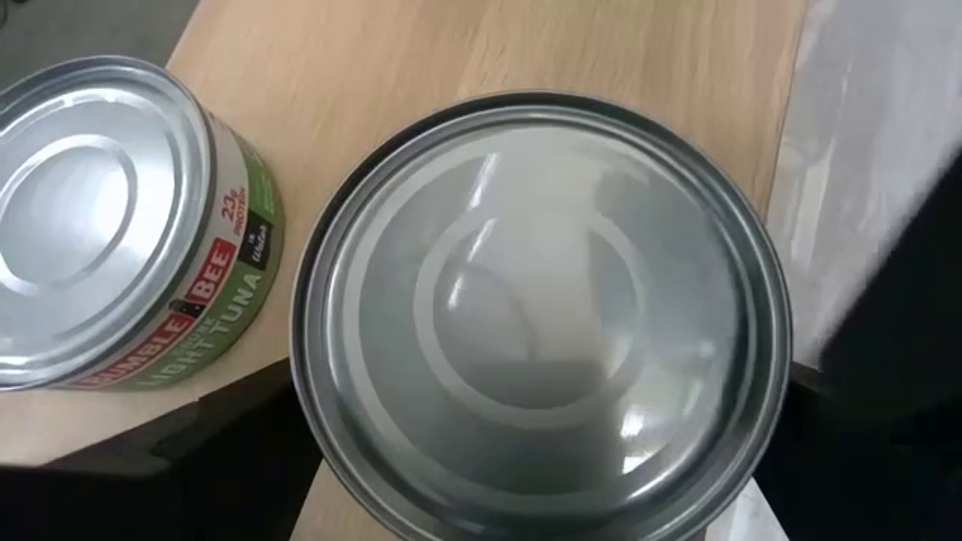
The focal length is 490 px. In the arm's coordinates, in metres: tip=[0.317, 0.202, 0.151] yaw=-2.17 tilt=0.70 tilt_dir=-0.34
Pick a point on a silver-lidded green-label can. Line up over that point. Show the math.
Silver-lidded green-label can: pixel (104, 239)
Spot straight below the gripper: (530, 360)
Gap right in the picture ≈ -0.081 m
Gap up in the picture ≈ 0.021 m
Picture right, in the arm's axes = (cos(yaw), sin(yaw)) = (cos(-2.17), sin(-2.17)) = (-0.564, -0.826)
Picture up, in the arm's axes = (-sin(yaw), cos(yaw)) = (0.826, -0.564)
Move = gap right · picture right + gap up · picture up = -0.081 · (-0.564, -0.826) + 0.021 · (0.826, -0.564) = (0.063, 0.055) m
New position = tip + move = (0.317, 0.202) + (0.063, 0.055) = (0.380, 0.257) m
Distance to move = √(0.063² + 0.055²) = 0.084 m
Lined up before moving (within 0.02 m)? 0.084 ≥ 0.02, so no
